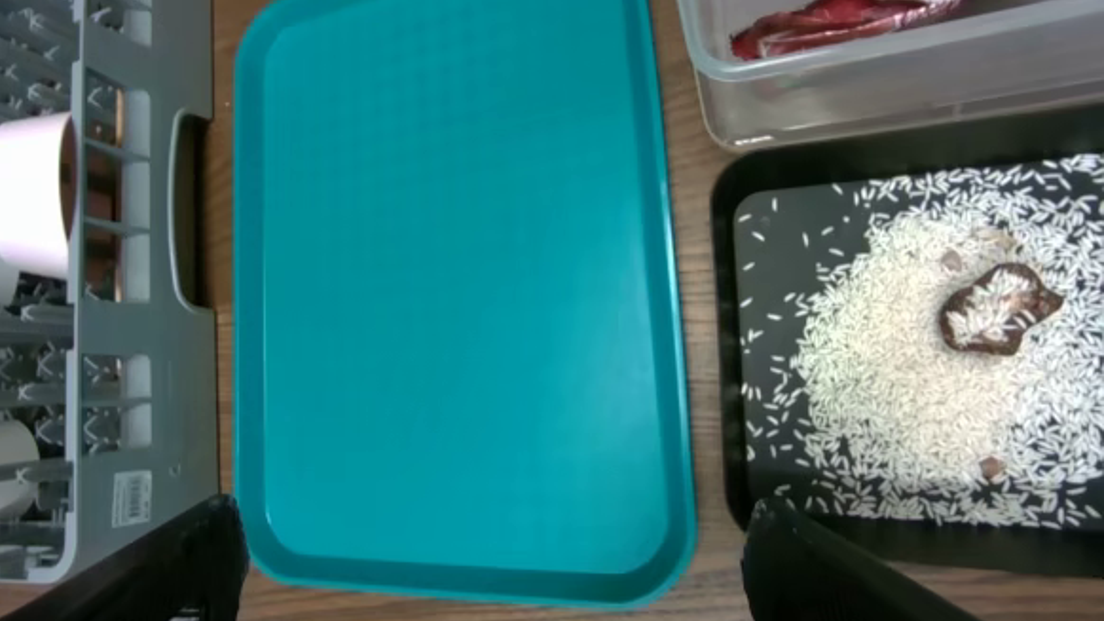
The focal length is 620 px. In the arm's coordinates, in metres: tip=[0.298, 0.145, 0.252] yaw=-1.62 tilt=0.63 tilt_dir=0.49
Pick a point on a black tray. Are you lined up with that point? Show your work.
Black tray: at (1059, 133)
Spot straight below the gripper: (660, 416)
Offset right in the picture ~ 0.180 m
Offset up in the picture ~ 0.131 m
Picture right, in the arm's axes = (cos(yaw), sin(yaw)) = (cos(-1.62), sin(-1.62)) = (-0.049, -0.999)
Picture up, in the arm's axes = (-sin(yaw), cos(yaw)) = (0.999, -0.049)
Move = offset right * picture right + offset up * picture up = 0.180 * (-0.049, -0.999) + 0.131 * (0.999, -0.049) = (0.122, -0.186) m
Target = tip + move = (0.298, 0.145) + (0.122, -0.186) = (0.420, -0.041) m
Length of the move = sqrt(0.122**2 + (-0.186)**2) = 0.222 m
Lined up (within 0.02 m)? 0.222 >= 0.02, so no
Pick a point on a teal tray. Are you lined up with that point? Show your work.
Teal tray: at (465, 439)
Spot straight below the gripper: (660, 416)
Offset right in the picture ~ -0.116 m
Offset up in the picture ~ -0.018 m
Picture right, in the arm's axes = (cos(yaw), sin(yaw)) = (cos(-1.62), sin(-1.62)) = (-0.049, -0.999)
Picture up, in the arm's axes = (-sin(yaw), cos(yaw)) = (0.999, -0.049)
Move = offset right * picture right + offset up * picture up = -0.116 * (-0.049, -0.999) + (-0.018) * (0.999, -0.049) = (-0.012, 0.117) m
Target = tip + move = (0.298, 0.145) + (-0.012, 0.117) = (0.286, 0.262) m
Length of the move = sqrt((-0.012)**2 + 0.117**2) = 0.118 m
Lined up (within 0.02 m)? 0.118 >= 0.02, so no
